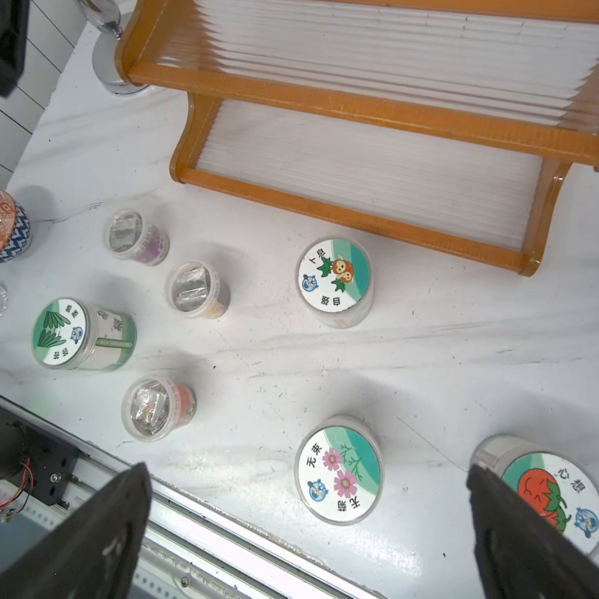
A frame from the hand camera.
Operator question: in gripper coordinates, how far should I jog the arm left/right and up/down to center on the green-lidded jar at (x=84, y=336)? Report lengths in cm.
left 26.5 centimeters; down 13.3 centimeters
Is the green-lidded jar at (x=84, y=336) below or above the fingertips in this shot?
above
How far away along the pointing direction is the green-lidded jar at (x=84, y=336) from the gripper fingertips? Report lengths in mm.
276 millimeters
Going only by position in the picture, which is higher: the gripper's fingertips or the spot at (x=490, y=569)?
the gripper's fingertips
